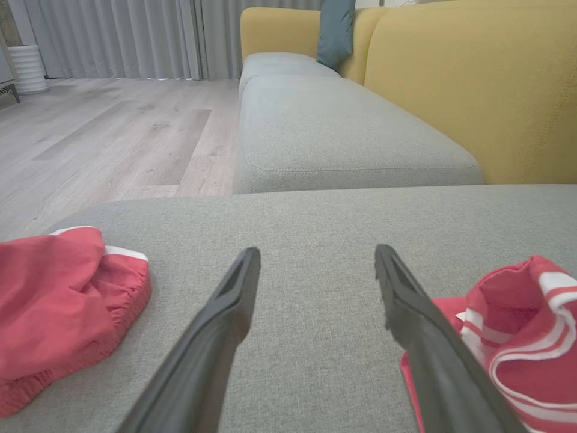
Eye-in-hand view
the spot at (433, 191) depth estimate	432 mm
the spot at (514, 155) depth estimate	604 mm
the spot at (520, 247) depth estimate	291 mm
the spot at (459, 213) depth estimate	355 mm
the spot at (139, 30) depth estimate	3146 mm
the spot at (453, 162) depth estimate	627 mm
